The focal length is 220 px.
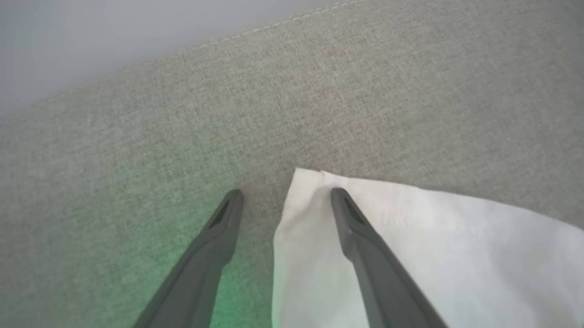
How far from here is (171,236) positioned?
0.103 m

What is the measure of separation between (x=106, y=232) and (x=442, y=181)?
0.165 meters

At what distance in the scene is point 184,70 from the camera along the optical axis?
0.119 m

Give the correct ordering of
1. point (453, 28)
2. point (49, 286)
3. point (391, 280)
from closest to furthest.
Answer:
point (391, 280) < point (49, 286) < point (453, 28)

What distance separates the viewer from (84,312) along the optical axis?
0.306ft

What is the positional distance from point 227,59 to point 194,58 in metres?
0.018

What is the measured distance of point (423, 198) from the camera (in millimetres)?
102

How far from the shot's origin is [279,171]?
0.111m

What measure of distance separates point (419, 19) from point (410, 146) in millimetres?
82

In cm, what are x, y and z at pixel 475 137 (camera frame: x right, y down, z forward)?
(9.9, -1.0, 11.7)

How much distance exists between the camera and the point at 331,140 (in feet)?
0.379

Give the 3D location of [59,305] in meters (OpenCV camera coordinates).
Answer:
(-0.102, 0.066, 0.093)

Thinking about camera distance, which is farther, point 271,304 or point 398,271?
point 271,304

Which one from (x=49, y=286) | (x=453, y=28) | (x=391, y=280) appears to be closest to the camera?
(x=391, y=280)

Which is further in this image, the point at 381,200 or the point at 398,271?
the point at 381,200

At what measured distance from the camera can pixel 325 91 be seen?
0.121 metres

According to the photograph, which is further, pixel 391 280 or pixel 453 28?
pixel 453 28

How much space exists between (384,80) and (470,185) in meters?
0.070

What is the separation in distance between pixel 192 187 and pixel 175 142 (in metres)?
0.024

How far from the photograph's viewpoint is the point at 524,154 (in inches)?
4.55

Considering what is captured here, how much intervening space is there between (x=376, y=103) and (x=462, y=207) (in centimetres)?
6.5

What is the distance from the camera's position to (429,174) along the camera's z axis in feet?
0.369

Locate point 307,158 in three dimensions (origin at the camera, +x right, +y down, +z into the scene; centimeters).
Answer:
(0.8, 0.1, 11.3)
